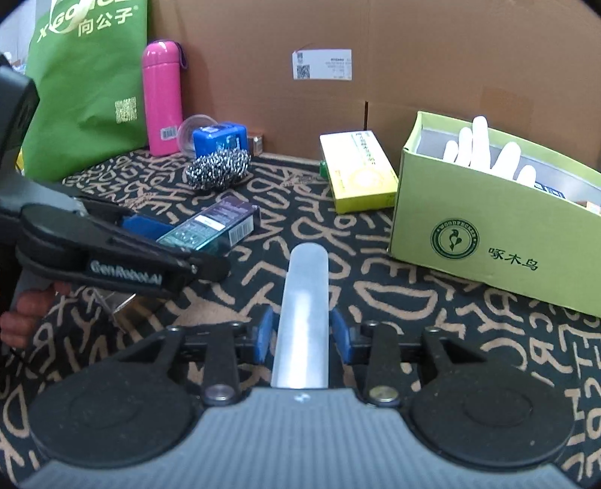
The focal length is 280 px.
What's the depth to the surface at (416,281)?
About 18.6 centimeters.

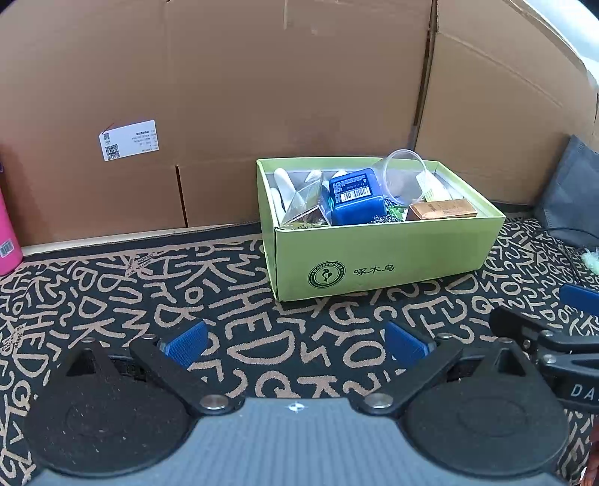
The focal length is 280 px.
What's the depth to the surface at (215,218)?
About 37.2 centimeters.

